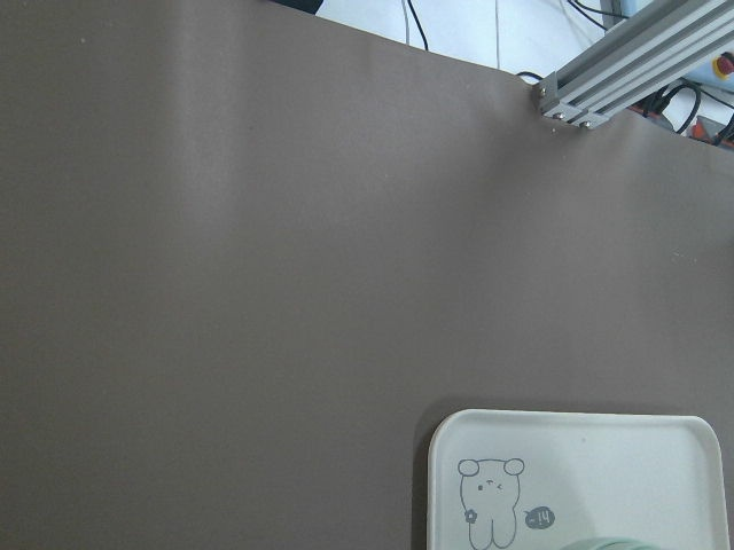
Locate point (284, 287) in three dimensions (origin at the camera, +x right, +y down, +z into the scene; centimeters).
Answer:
(-5.6, 0.6, 36.1)

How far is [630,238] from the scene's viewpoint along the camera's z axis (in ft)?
1.671

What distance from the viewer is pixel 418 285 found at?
0.404 metres

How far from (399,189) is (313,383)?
0.532 ft

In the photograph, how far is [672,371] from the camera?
49.9 centimetres

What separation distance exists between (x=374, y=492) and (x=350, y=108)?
27.9cm

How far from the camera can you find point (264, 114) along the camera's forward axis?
378 mm

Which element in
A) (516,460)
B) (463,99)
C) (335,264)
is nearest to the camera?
(335,264)

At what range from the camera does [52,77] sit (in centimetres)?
32.5

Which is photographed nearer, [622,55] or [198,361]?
[198,361]

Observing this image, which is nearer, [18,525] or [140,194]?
[18,525]

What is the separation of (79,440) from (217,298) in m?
0.110

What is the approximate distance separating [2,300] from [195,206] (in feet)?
0.392

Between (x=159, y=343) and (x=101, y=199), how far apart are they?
3.70 inches

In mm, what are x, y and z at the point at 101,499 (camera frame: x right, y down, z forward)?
(-147, 122, 294)

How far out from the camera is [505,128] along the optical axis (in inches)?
18.51

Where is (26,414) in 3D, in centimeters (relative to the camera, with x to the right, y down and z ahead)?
(-18.4, 7.4, 28.8)

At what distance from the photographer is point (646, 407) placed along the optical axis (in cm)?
47.6

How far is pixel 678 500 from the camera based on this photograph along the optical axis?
1.541ft

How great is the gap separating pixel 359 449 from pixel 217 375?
10.8 centimetres

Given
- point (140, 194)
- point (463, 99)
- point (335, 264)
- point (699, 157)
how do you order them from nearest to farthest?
point (140, 194), point (335, 264), point (463, 99), point (699, 157)

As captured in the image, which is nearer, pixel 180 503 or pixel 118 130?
pixel 180 503

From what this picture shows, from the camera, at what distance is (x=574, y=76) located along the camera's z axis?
1.495 feet
